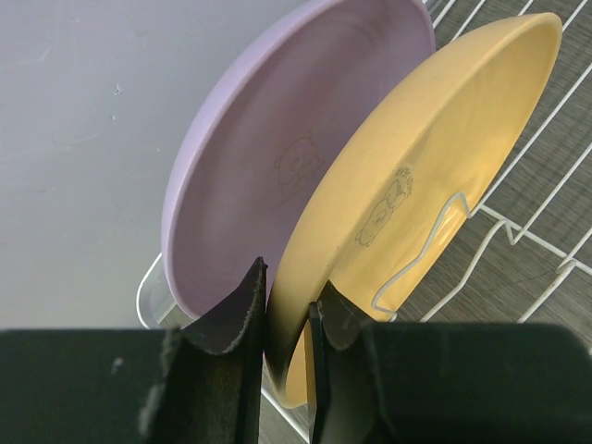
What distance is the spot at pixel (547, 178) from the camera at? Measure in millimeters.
Approximately 249 mm.
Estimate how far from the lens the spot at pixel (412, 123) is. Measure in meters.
That's 0.095 m.
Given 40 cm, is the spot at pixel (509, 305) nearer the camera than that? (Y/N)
Y.
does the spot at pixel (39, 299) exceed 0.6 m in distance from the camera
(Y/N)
N.
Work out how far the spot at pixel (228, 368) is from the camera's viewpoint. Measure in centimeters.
Approximately 4.6 cm.
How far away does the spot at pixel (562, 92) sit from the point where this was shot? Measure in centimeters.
Around 25.3 cm.
